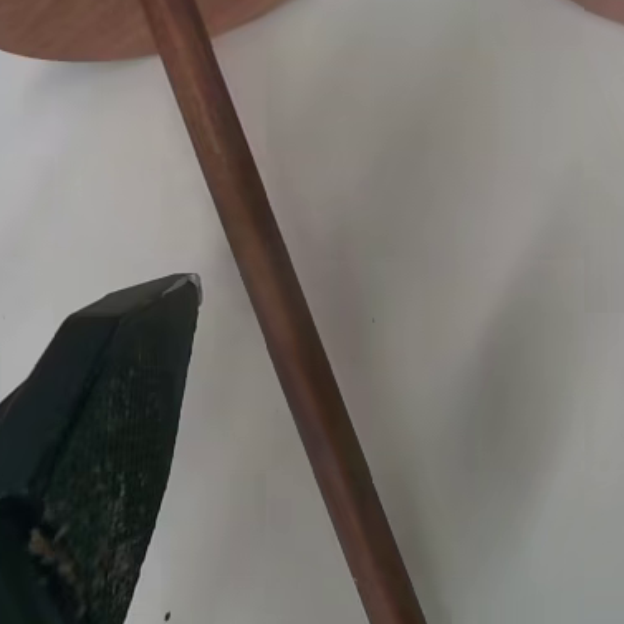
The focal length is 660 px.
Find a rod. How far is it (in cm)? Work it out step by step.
Location: (257, 265)
Edge pixels: (253, 307), (301, 290)
Size in the image = √((301 - 253)² + (307 - 290)²) = 51 px
Actual size ≈ 1.0 cm
Depth = focal length · actual size / size in the image = 660 · 1.0 / 51 = 12.9 cm
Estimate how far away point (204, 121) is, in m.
0.14
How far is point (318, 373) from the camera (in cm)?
13.0
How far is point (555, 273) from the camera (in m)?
0.17
